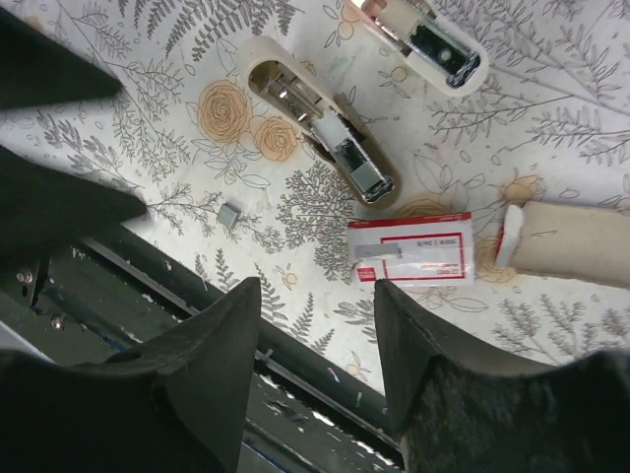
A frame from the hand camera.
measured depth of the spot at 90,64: 17.0 centimetres
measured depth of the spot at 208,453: 8.0 centimetres
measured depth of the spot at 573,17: 17.8 centimetres
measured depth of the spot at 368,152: 20.9 centimetres
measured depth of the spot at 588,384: 3.5 centimetres
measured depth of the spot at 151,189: 28.0 centimetres
